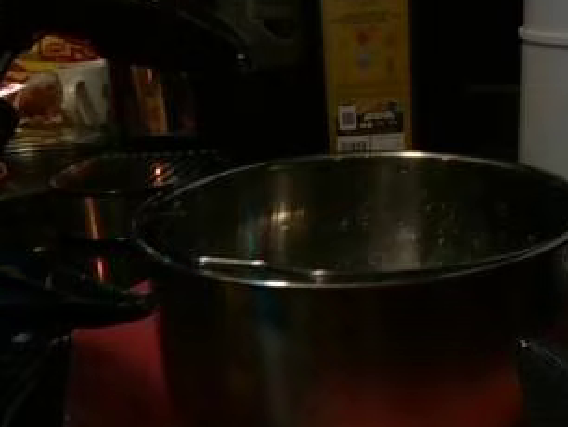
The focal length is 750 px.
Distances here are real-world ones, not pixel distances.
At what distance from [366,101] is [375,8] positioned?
67 millimetres

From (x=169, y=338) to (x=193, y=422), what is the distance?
0.03 m

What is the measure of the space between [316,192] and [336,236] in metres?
0.02

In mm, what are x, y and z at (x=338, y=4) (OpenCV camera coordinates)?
(39, -154, 568)

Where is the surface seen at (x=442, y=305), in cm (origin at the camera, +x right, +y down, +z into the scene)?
(3.9, 2.3, 18.8)

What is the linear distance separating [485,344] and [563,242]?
3.6 centimetres

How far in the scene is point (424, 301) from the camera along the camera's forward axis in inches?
7.33

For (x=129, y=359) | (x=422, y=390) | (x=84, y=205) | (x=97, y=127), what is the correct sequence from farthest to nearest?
(x=97, y=127) > (x=84, y=205) > (x=129, y=359) > (x=422, y=390)

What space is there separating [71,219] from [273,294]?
0.32 m

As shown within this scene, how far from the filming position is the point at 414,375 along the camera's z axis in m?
0.19

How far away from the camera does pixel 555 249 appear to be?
0.20 m

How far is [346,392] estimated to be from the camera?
0.637ft

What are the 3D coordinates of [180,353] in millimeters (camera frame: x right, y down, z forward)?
(-31, 41, 218)

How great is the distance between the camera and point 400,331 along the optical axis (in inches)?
7.39

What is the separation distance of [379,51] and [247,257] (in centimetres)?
31.6

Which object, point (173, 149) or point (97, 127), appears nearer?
point (173, 149)

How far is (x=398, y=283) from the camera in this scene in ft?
0.60

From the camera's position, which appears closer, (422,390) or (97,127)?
(422,390)

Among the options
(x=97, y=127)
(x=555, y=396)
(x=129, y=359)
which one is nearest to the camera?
(x=555, y=396)

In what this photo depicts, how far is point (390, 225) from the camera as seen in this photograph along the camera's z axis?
1.012ft

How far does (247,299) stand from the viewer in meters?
0.19

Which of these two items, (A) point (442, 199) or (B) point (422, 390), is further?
(A) point (442, 199)

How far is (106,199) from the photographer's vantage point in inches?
18.29
